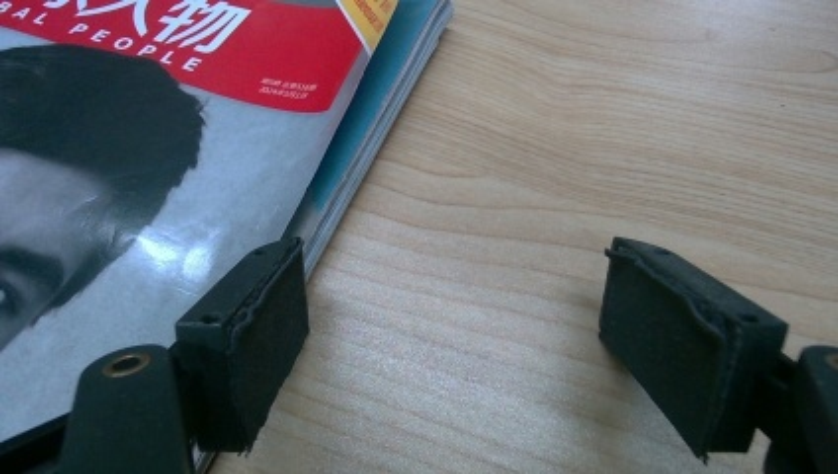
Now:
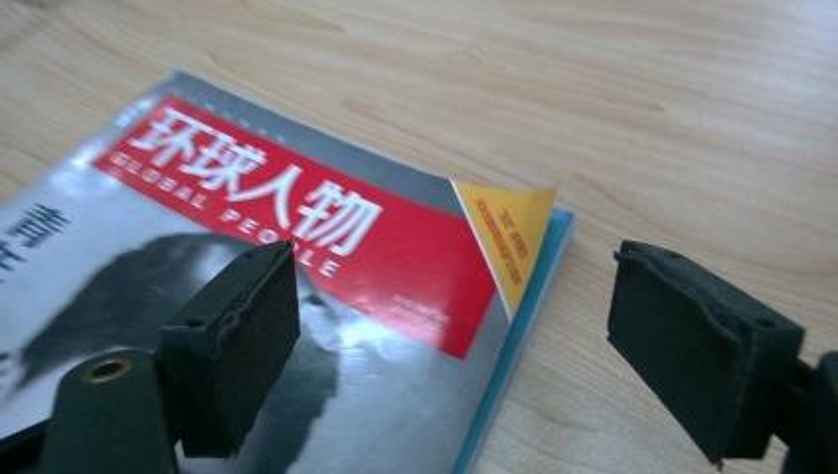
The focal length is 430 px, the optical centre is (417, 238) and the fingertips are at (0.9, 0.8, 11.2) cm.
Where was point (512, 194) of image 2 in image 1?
out of view
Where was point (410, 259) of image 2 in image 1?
[278, 47]
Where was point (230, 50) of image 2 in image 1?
out of view
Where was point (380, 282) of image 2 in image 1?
[247, 70]
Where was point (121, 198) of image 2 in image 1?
out of view
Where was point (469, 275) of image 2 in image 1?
[337, 48]
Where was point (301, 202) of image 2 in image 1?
[161, 13]
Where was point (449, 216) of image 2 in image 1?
[320, 8]
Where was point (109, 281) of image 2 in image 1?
out of view
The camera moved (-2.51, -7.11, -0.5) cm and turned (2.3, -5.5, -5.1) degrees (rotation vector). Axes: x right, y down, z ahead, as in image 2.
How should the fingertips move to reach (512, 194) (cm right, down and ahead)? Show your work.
In image 1: out of view, so can't triangulate
Depth by eye ≈ 16.9 cm
Right of the camera = (x − centre x) × depth / focal length = (512 − 417) × 16.9 / 430 = 3.7 cm
Down from the camera = (y − centre y) × depth / focal length = (194 − 238) × 16.9 / 430 = -1.7 cm
From the fingertips = (right, down, depth) − fingertips = (3.7, -1.7, 16.9) − (0.9, 0.8, 11.2) = (2.8, -2.5, 5.7) cm
Would closing now pinch that exact spot? no
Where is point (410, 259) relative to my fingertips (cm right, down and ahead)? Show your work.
In image 1: (278, 47)
Lens distortion: small
With the camera's turn undone = (278, 47) rotated by (-2.3, 5.5, 5.1) degrees = (340, 62)
Parallax in y = 62 − 259 = -197 px
Pixels from centre = 62 − 238 = -176 px
Depth = (focal length × move down − pixels from centre × move ahead) / parallax = (430 × (-7.11) − (-176) × (-0.5)) / (-197) = (-3057.3 − 88) / (-197) = -3145.3 / (-197) = 16.0 cm
Right of the camera = (x − centre x) × depth / focal length = (410 − 417) × 16.0 / 430 = -0.3 cm
Down from the camera = (y − centre y) × depth / focal length = (259 − 238) × 16.0 / 430 = 0.8 cm
From the fingertips = (right, down, depth) − fingertips = (-0.3, 0.8, 16.0) − (0.9, 0.8, 11.2) = (-1.2, 0.0, 4.8) cm
Would closing now pinch that exact spot? no
